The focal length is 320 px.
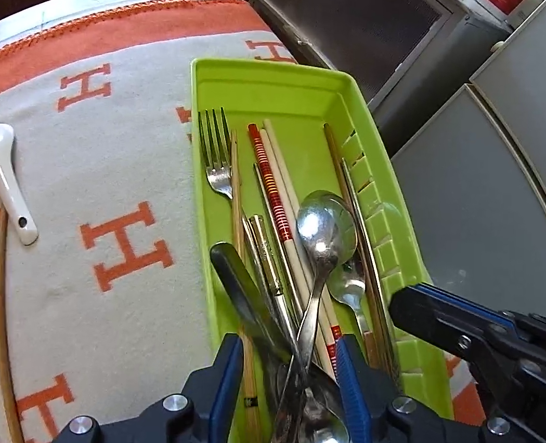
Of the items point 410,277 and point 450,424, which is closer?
point 450,424

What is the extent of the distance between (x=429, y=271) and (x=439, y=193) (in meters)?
0.18

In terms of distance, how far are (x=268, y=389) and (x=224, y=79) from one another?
0.639ft

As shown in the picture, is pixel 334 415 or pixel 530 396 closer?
pixel 530 396

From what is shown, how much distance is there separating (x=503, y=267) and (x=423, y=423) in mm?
542

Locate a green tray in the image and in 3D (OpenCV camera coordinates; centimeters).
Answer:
(281, 69), at (0.5, -10.8, 20.8)

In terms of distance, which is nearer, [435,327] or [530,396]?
[530,396]

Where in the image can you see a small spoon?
(351, 286)

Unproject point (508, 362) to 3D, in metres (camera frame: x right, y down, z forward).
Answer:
(0.070, 0.039, 0.069)

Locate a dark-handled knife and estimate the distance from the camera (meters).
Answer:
(245, 296), 0.142 meters

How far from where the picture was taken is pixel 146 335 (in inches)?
6.01

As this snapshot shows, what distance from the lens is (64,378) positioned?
0.423 feet

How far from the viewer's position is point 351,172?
8.70 inches

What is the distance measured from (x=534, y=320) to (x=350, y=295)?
107mm

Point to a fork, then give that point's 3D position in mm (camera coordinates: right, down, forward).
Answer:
[217, 161], at (-35, -39, 201)

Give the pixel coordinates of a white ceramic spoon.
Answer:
(3, 186)

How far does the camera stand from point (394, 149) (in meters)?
0.68

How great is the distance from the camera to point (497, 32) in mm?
377

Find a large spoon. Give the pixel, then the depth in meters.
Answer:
(320, 228), 0.190 meters

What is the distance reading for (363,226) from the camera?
0.666 feet

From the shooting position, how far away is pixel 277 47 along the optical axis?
285 mm

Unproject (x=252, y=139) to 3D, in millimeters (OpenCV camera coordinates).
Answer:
(-14, -57, 217)

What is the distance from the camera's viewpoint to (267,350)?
151 millimetres
